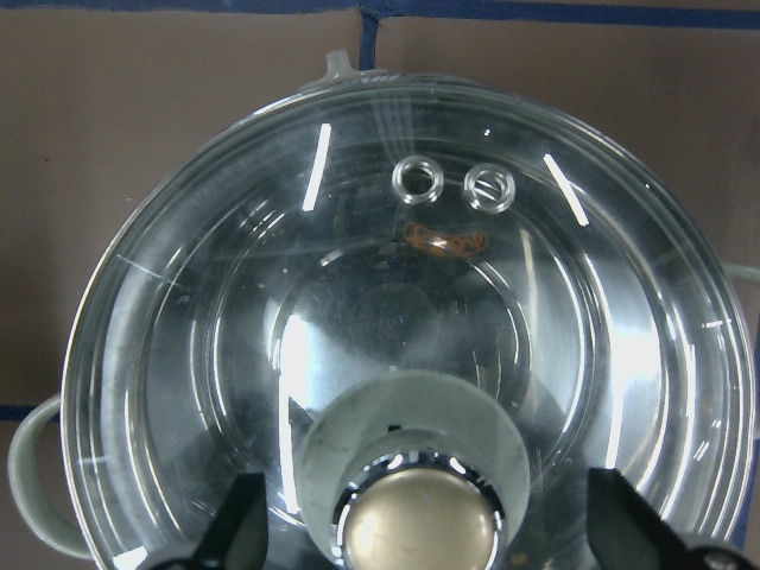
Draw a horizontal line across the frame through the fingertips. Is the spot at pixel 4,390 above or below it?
above
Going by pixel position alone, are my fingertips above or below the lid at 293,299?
below
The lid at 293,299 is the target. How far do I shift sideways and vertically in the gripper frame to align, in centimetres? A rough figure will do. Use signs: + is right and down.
[-6, -4]
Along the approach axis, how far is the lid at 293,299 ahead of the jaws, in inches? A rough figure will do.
5
